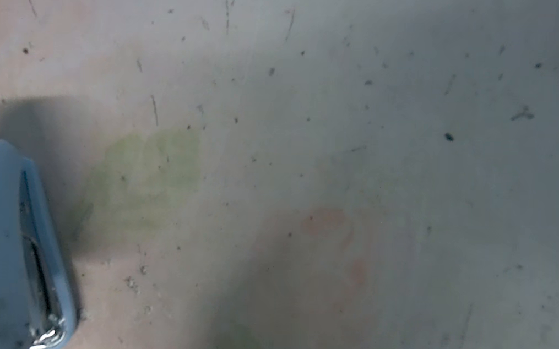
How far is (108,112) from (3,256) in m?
0.051

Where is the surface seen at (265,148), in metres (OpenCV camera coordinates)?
(-0.005, -0.006, 0.117)

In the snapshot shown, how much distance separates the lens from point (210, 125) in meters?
0.115

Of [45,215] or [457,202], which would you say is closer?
[45,215]

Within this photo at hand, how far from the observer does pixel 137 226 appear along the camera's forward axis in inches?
4.35

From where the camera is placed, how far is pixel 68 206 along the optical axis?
10.7 centimetres

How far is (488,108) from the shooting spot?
0.127m

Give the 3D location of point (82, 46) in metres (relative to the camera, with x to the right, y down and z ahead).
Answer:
(-0.060, -0.037, 0.110)

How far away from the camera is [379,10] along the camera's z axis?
12.3cm

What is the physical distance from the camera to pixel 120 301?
10.9 cm

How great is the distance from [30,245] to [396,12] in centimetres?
12.3

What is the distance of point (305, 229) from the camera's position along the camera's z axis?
0.388 feet

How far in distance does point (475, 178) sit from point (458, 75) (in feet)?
0.092

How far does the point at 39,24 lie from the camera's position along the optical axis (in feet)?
0.354

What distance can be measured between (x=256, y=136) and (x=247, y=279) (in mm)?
41

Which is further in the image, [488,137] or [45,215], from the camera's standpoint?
[488,137]

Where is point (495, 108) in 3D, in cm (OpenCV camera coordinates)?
(5.9, -1.6, 12.7)

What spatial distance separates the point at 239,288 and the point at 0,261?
0.225ft

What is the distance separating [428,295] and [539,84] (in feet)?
0.207

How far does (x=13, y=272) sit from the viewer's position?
7.9 centimetres
